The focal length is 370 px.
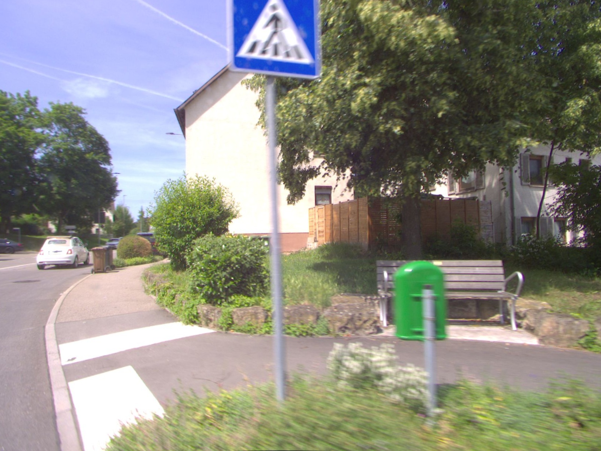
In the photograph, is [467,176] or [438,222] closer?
[467,176]

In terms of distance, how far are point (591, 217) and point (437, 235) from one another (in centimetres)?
476

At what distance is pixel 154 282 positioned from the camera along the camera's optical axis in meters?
8.65

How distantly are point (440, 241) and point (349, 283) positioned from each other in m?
7.61

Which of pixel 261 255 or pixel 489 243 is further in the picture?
pixel 489 243

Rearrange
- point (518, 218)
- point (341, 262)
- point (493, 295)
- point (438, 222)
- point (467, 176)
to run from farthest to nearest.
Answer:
point (518, 218), point (438, 222), point (341, 262), point (467, 176), point (493, 295)

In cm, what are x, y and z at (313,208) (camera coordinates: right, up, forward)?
(64, 81, 1879)

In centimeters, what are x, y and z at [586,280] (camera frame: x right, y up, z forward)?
(687, -129, 928)

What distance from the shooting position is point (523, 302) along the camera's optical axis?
6.36m

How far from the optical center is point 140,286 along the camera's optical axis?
33.0ft

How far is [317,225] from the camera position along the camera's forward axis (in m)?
18.2

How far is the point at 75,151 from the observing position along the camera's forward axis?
4189 cm

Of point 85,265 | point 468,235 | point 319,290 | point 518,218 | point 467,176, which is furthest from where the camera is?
point 85,265

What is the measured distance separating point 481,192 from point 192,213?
14.0m

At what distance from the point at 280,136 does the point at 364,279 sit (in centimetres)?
628

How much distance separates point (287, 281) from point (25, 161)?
47.3 metres

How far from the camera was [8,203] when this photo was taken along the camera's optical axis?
40.4 meters

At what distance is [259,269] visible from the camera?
623 cm

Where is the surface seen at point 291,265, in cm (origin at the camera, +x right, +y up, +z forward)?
(-25, -106, 1003)

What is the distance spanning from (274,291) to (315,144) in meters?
2.41

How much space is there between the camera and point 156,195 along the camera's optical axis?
11051 mm

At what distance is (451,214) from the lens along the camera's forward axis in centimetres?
1540

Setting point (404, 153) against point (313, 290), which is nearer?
point (313, 290)
